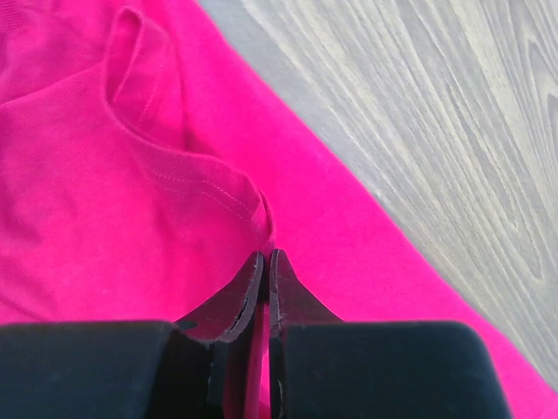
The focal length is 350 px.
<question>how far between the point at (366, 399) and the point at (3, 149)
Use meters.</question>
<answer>It comes to 0.193 meters.</answer>
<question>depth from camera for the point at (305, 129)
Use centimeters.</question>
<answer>Depth: 20.3 centimeters.</answer>
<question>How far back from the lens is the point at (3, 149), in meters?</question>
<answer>About 0.158 meters.</answer>
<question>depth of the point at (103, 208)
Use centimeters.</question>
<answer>About 17.9 centimeters.</answer>
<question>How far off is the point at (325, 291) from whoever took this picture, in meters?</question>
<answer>Roughly 0.235 meters.</answer>
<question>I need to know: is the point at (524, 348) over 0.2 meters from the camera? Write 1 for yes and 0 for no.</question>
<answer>1</answer>
